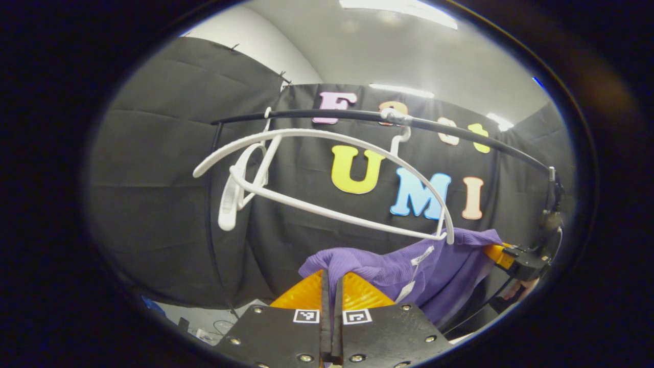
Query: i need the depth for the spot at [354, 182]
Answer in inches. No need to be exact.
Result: 38 inches
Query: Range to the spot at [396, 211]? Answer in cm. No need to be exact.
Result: 86 centimetres
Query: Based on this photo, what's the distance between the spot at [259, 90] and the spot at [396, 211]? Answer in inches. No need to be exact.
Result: 55 inches
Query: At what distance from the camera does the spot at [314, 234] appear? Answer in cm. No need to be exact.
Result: 90 centimetres
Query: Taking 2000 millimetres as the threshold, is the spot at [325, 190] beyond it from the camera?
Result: no
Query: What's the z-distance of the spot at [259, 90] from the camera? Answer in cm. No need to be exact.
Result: 101 centimetres
